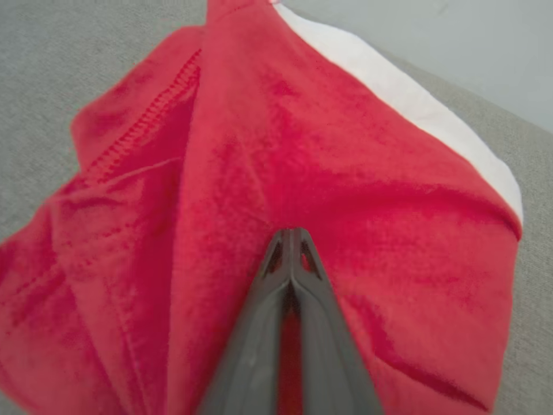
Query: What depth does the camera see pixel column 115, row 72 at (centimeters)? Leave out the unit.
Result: 17.7
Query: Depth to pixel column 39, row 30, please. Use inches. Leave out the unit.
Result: 7.6
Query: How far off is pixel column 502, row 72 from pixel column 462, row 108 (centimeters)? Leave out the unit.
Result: 20.2
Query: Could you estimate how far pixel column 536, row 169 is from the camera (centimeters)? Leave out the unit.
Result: 17.7
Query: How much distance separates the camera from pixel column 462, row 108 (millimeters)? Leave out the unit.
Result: 207
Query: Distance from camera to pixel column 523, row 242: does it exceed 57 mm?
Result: Yep.
